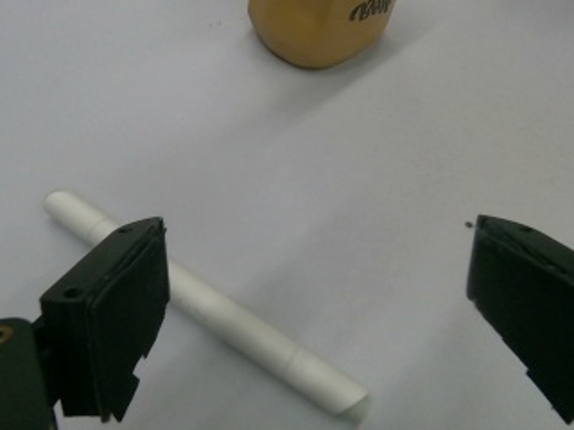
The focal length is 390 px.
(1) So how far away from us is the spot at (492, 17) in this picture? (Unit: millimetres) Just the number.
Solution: 263
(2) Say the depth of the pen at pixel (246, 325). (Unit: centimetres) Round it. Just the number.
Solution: 13
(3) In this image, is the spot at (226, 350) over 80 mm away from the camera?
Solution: yes
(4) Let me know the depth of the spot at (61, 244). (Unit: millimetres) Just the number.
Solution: 156
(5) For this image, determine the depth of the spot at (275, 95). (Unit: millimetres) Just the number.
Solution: 210
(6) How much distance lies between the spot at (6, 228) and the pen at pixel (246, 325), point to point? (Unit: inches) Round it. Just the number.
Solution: 4
